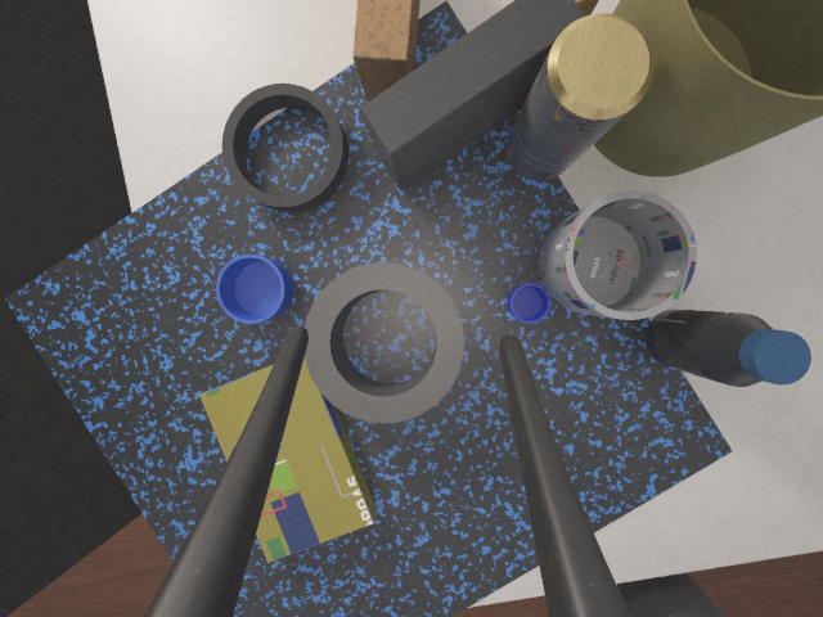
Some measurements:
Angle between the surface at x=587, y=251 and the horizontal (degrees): 0
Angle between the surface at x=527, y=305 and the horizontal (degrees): 0
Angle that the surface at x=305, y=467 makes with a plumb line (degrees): 90
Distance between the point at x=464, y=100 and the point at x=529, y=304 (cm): 16
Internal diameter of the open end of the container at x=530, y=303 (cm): 3
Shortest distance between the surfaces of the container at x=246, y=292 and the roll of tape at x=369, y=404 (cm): 3
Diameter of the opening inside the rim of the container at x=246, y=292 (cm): 5
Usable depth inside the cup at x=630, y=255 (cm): 7
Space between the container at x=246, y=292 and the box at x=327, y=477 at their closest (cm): 3
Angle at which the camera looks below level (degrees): 87
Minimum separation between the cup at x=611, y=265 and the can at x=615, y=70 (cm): 3
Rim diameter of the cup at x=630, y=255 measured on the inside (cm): 7
